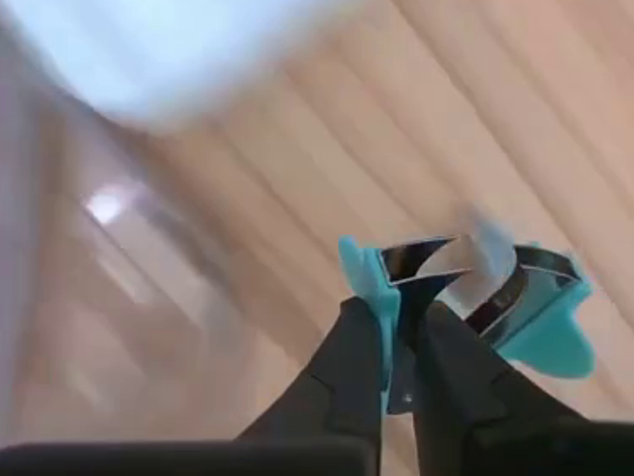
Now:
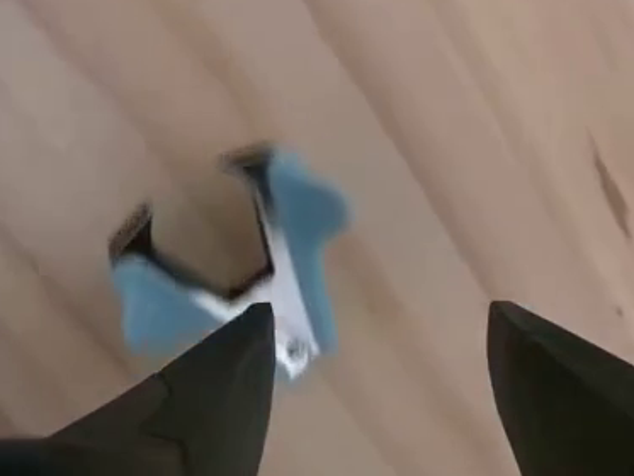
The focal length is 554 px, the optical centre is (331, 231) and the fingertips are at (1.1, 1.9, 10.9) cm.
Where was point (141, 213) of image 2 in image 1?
[412, 257]
